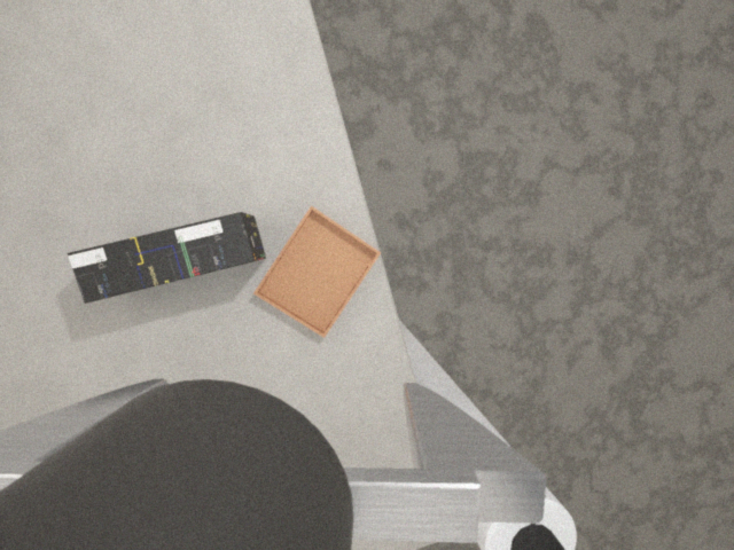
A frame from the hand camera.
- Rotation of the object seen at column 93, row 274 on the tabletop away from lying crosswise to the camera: 14°
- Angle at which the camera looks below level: 82°
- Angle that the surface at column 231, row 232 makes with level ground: 0°
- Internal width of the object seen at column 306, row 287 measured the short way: 0.065 m
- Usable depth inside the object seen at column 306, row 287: 0.008 m
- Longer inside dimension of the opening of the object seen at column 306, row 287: 0.082 m
